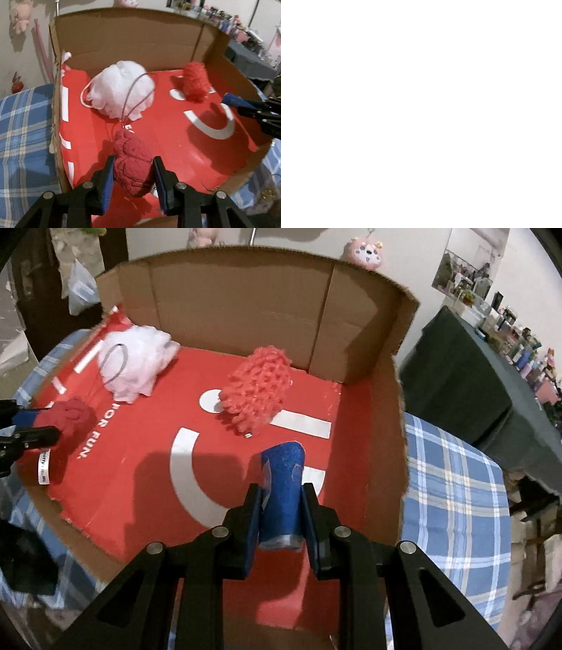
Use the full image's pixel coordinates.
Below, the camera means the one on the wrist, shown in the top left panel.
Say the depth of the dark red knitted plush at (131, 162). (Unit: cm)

10.2 cm

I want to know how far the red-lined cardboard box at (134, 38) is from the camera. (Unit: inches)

8.4 in

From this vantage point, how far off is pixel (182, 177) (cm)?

15.9 cm

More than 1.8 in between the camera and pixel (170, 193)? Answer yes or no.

Yes

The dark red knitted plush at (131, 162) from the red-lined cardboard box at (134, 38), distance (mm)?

205 mm

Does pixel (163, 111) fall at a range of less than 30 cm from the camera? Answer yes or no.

Yes

